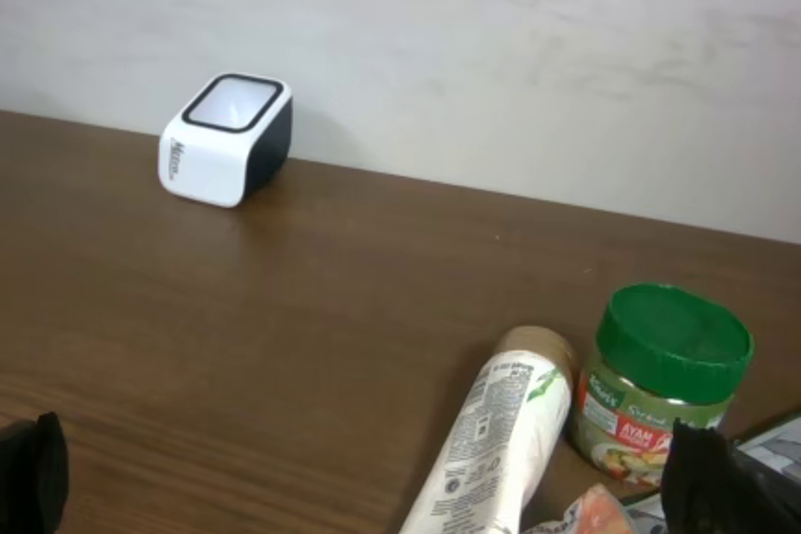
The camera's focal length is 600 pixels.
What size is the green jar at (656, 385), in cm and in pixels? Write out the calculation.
True size ≈ 10.0 cm
Endpoints: (618, 478), (694, 295)
Apparent size = √((694 − 618)² + (478 − 295)²) = 198 px
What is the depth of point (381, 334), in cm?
40.1
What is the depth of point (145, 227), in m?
0.506
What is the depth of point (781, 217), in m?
0.551
